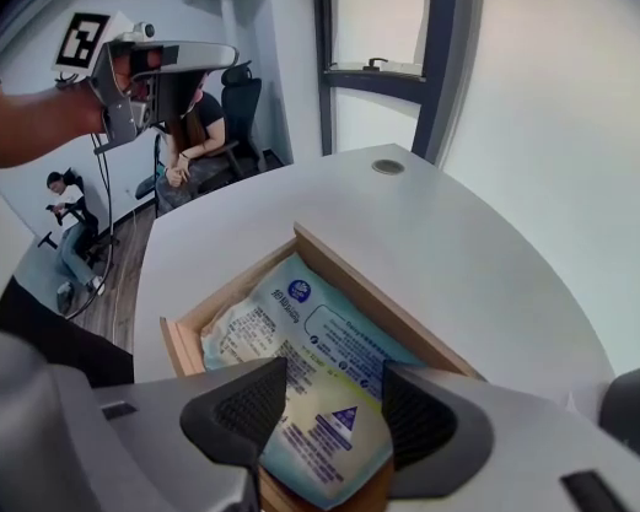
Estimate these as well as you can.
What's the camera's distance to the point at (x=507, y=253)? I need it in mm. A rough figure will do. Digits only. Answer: 199
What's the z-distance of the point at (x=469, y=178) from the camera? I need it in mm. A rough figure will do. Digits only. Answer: 535
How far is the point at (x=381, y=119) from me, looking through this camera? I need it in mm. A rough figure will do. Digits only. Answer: 812
